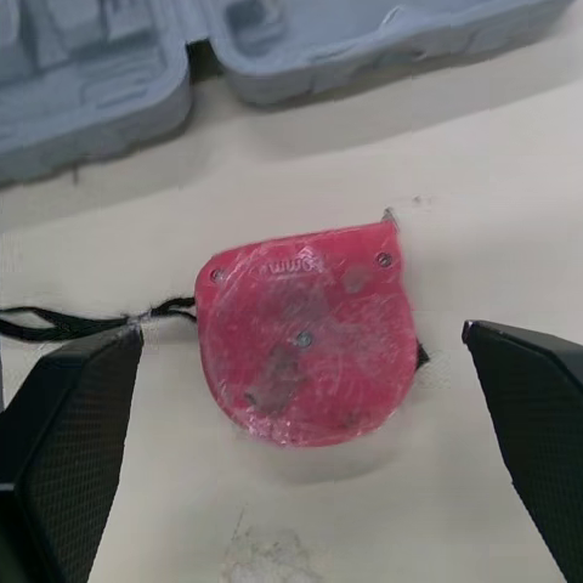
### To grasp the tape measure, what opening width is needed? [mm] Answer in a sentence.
I'd say 54 mm.

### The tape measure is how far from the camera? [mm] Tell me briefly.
Maybe 121 mm.

